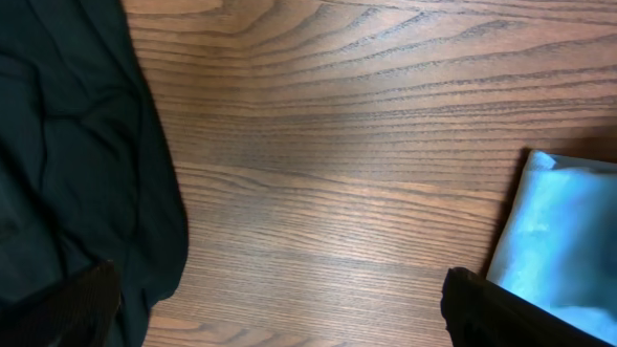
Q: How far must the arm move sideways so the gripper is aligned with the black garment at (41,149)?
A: Left by 18.6 cm
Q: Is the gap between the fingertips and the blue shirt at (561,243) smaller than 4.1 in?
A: No
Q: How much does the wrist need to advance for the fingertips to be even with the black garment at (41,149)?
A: 16.5 cm
